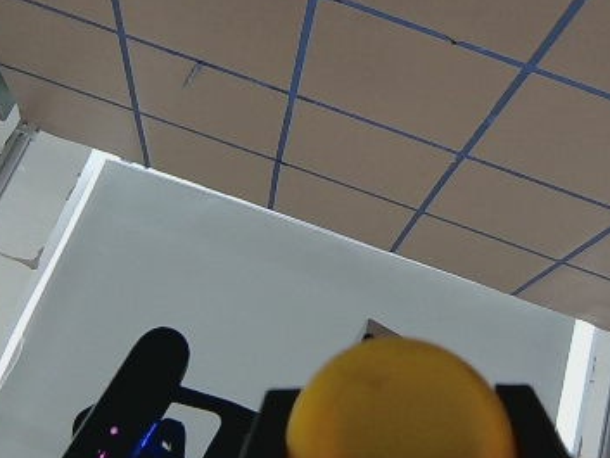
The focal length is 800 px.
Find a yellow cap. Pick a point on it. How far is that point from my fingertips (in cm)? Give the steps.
Where the fingertips would meet: pixel (396, 434), depth ≈ 16.0 cm
Yellow cap: pixel (400, 439), depth ≈ 13.2 cm
Ahead = object depth − fingertip depth = 13.2 − 16.0 = -2.8 cm
Right of the fingertips ≈ -0.1 cm
Down from the fingertips ≈ -0.9 cm
Distance = √(ahead² + right² + down²) = √((-2.8)² + (-0.1)² + (-0.9)²) = 2.9 cm
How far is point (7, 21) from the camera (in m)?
1.12
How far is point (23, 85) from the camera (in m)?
1.32
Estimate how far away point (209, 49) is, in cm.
101.8
